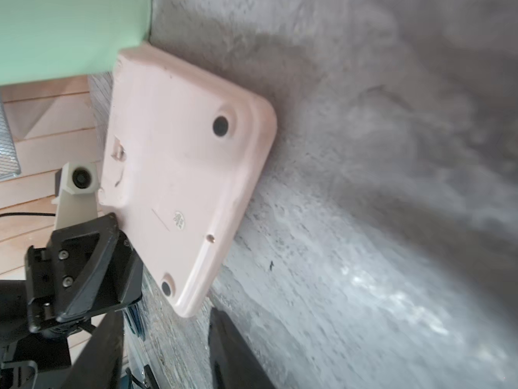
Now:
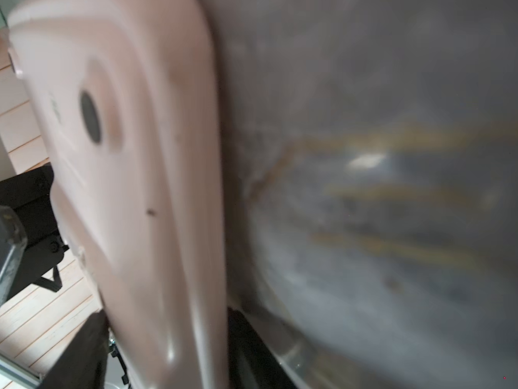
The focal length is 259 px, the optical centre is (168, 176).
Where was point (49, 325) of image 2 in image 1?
hidden
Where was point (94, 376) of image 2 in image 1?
on the gripper
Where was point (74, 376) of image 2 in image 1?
on the gripper
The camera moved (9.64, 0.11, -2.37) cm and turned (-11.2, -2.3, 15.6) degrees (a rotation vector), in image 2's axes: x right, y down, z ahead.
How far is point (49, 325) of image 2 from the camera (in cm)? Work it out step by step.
In image 1: hidden, so can't triangulate
Depth by eye ≈ 74.8 cm
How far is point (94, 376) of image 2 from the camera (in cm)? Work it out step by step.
In image 1: it moves with the camera, so can't triangulate
Depth by eye ≈ 7.5 cm
